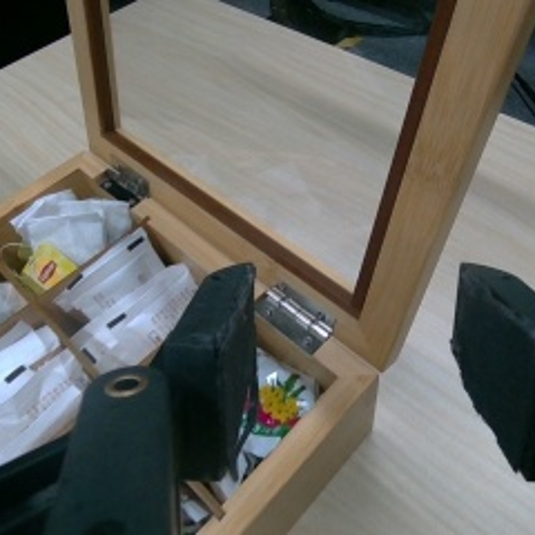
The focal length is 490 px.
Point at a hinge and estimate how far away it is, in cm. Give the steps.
Position in the image: (288, 310)
Edge pixels: (265, 292), (326, 341)
Span in the image = √((326 − 265)² + (341 − 292)²) = 78 px
Real span ≈ 3.8 cm
Depth = focal length × real span ÷ span in the image = 490 × 3.8 ÷ 78 = 23.9 cm
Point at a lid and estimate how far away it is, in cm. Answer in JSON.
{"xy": [480, 32], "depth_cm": 12.3}
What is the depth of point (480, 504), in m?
0.24
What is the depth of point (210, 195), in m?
0.24
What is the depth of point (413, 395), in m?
0.27
